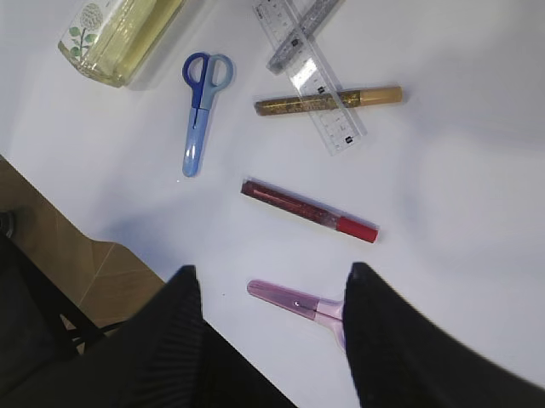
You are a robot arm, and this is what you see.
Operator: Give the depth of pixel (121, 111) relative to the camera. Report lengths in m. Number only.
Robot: 0.465
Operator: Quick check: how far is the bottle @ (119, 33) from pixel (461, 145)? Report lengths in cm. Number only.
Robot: 32.8
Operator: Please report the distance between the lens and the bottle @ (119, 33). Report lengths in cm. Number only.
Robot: 40.8
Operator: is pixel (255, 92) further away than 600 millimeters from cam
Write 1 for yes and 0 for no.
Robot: 0
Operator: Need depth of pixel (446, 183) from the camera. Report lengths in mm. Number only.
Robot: 334
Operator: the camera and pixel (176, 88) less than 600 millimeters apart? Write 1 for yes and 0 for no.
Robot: 1
